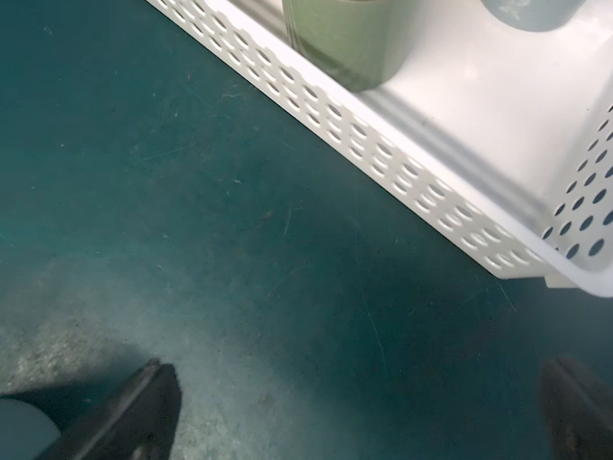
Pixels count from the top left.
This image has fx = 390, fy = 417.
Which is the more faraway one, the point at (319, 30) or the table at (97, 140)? The table at (97, 140) is the more distant one.
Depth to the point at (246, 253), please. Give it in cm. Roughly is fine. Around 23 cm.
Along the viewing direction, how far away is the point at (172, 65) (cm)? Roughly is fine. Its depth is about 25 cm.
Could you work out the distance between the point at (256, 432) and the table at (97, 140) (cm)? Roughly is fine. My estimate is 18 cm.
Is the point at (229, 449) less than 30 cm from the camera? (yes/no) Yes
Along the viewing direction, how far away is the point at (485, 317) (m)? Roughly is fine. Around 0.22 m.
